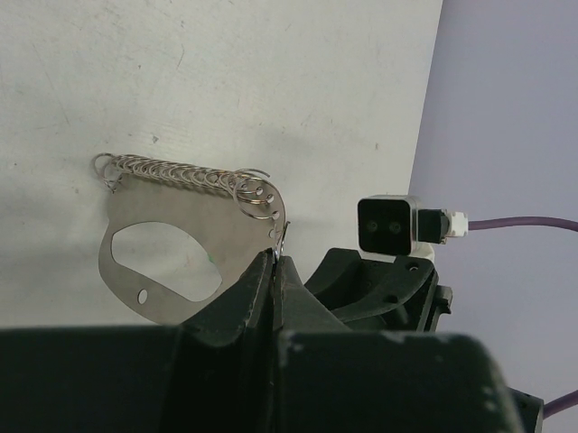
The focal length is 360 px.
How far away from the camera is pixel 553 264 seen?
23.96 inches

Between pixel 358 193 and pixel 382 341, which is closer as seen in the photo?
pixel 382 341

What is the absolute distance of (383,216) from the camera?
0.844 feet

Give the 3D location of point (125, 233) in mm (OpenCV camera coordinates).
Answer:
(-122, 9, 266)

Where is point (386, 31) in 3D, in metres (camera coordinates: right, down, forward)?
(0.152, -0.292, 0.542)

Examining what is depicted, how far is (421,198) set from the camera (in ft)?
2.460

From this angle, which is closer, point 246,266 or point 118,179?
point 246,266

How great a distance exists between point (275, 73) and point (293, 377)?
37.3cm

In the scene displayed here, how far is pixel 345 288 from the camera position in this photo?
0.722ft

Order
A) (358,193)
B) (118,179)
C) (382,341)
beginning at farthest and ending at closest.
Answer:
1. (358,193)
2. (118,179)
3. (382,341)

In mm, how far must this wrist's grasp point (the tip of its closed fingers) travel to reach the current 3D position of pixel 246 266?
18

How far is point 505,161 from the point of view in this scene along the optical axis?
66.4 centimetres

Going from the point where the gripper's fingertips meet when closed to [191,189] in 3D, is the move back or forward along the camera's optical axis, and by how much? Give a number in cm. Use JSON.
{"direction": "forward", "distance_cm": 3.7}

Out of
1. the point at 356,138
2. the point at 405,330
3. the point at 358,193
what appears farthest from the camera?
the point at 358,193

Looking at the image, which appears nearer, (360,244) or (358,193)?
(360,244)

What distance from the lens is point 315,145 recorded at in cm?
44.2

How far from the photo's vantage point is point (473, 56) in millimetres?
714

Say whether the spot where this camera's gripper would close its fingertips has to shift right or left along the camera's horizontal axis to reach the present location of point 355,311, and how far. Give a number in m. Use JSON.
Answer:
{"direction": "right", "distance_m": 0.039}

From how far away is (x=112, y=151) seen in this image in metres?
0.249

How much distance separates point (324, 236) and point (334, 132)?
5.57 inches

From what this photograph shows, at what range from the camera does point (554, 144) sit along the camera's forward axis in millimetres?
621

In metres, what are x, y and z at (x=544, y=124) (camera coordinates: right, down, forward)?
(0.464, -0.173, 0.633)

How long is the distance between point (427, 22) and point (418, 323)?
2.198 ft

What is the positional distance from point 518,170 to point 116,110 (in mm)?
679

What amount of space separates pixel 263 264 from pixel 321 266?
0.366 feet

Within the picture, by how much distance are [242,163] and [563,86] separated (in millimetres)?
626

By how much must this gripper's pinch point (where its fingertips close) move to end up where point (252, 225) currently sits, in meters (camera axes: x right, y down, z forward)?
(-0.011, -0.015, 0.012)
